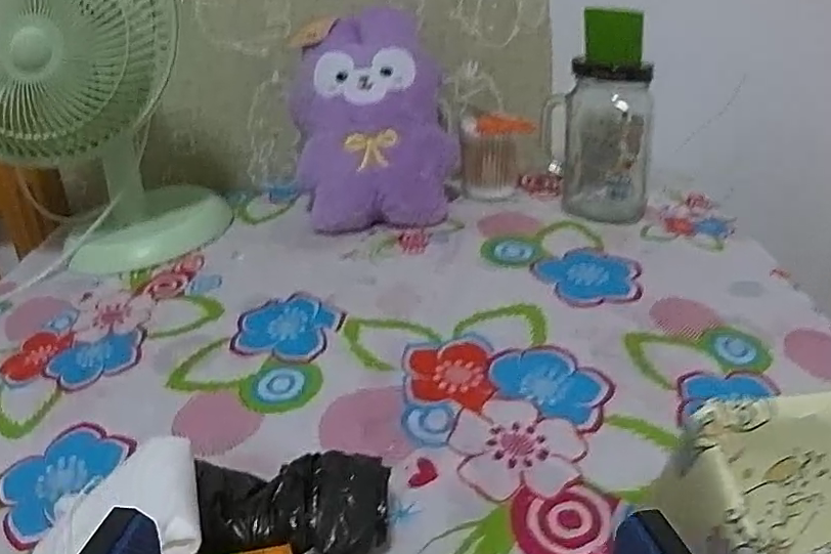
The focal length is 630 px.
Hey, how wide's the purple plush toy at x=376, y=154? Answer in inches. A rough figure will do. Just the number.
5

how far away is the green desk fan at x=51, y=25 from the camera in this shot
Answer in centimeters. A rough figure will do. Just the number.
36

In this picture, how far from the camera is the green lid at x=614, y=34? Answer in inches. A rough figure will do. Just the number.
18

